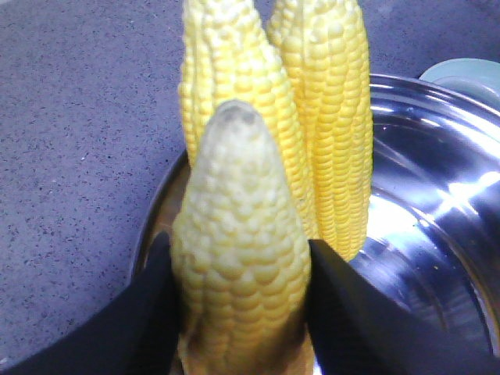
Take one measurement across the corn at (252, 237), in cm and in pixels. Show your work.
Physical size ≈ 3.4 cm
Opposite edges: (171, 239), (305, 237)
Apparent size = √((305 − 171)² + (239 − 237)²) = 134 px
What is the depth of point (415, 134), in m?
0.23
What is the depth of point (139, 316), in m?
0.08
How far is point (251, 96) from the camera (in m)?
0.12
